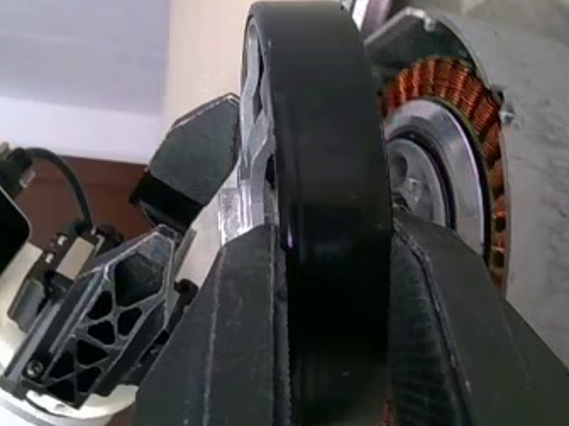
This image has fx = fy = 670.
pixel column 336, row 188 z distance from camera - 8.5 cm.
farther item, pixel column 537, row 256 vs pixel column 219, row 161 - Pixel column 219, row 161.
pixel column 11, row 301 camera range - 24.4 cm.
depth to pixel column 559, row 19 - 13.7 cm.
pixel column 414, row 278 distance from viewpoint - 7.7 cm.
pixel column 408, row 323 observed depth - 7.8 cm.
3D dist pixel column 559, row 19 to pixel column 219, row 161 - 12.4 cm.
